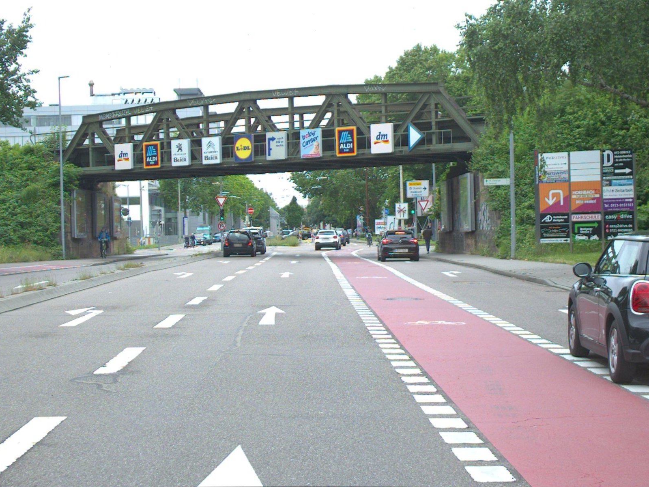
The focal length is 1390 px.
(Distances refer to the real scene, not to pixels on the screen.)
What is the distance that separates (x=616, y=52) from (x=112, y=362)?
24.7 meters

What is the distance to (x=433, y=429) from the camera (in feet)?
34.2

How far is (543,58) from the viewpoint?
3673cm

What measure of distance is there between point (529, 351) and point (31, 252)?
2235 inches

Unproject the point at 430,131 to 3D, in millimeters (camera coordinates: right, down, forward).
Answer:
(5268, -5511, 68974)

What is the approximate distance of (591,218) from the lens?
52107 mm

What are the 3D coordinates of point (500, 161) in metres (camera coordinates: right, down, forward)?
(7.99, -3.68, 63.23)

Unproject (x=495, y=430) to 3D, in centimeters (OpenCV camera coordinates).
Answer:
(127, 138, 1037)

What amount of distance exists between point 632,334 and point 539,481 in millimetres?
4602

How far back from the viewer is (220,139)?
76398 millimetres

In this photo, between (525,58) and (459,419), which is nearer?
(459,419)

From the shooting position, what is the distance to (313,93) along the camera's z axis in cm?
7333

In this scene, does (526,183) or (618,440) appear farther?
(526,183)

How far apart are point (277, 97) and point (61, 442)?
65374 mm

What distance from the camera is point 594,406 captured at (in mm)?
11743

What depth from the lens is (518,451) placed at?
9.46 metres

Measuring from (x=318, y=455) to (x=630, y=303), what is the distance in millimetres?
4355

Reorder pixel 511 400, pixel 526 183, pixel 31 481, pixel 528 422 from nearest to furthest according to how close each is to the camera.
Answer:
1. pixel 31 481
2. pixel 528 422
3. pixel 511 400
4. pixel 526 183

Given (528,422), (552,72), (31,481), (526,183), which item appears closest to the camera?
(31,481)

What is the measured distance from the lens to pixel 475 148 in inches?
2673

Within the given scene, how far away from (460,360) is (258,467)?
22.8ft

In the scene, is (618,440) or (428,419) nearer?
(618,440)

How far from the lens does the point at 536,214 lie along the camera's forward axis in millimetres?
57441
